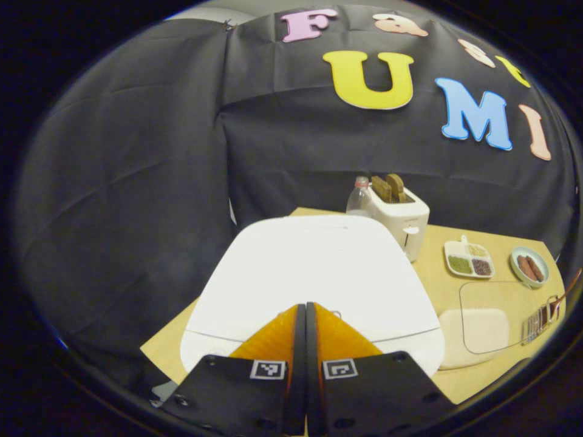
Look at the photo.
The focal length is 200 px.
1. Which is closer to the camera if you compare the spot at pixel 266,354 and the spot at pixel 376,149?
spot at pixel 266,354
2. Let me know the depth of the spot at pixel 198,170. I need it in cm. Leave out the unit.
77.0
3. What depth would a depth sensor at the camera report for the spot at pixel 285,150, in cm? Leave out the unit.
78.4
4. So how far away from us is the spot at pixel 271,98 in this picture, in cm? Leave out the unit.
68.5
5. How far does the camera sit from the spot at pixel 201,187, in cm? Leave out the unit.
79.7
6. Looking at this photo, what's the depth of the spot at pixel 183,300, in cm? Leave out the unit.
75.3
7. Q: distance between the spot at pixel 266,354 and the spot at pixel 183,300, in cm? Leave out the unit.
92.1
